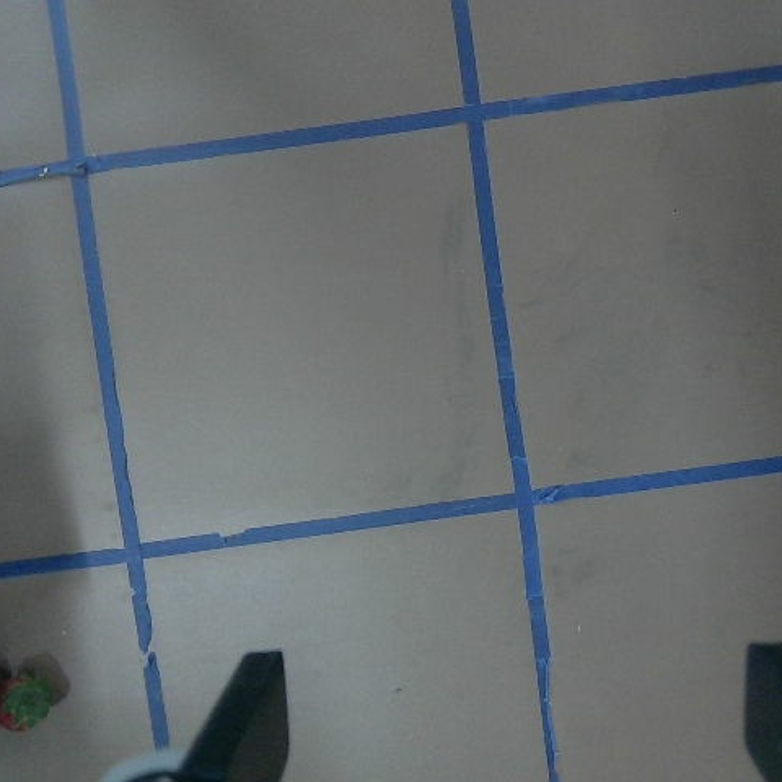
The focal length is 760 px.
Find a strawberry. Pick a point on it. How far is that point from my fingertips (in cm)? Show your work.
Where the fingertips would meet: at (511, 665), depth ≈ 16.0 cm
Strawberry: at (21, 701), depth ≈ 44.5 cm
Ahead = object depth - fingertip depth = 44.5 - 16.0 = 28.5 cm
Right of the fingertips ≈ -26.7 cm
Down from the fingertips ≈ 12.4 cm
Distance = √(ahead² + right² + down²) = √(28.5² + (-26.7)² + 12.4²) = 41.0 cm
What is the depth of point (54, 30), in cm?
45.2
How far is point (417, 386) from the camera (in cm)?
46.5
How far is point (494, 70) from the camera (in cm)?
45.6
